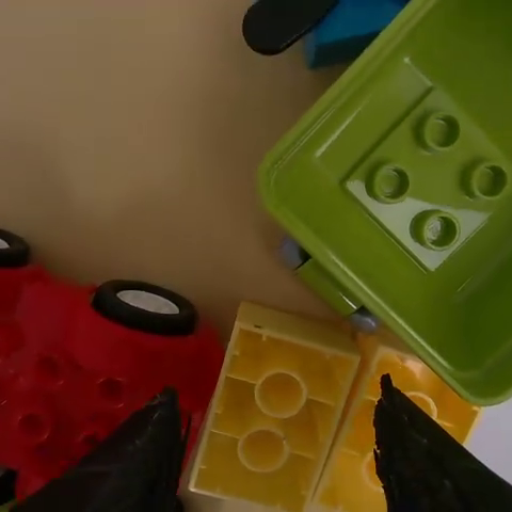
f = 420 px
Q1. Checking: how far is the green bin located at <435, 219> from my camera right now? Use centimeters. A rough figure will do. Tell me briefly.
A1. About 10 centimeters from the camera.

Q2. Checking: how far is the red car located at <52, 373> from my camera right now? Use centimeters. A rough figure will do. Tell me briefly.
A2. About 10 centimeters from the camera.

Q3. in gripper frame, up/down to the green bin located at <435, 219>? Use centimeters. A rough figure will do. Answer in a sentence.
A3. Go 4 centimeters up.

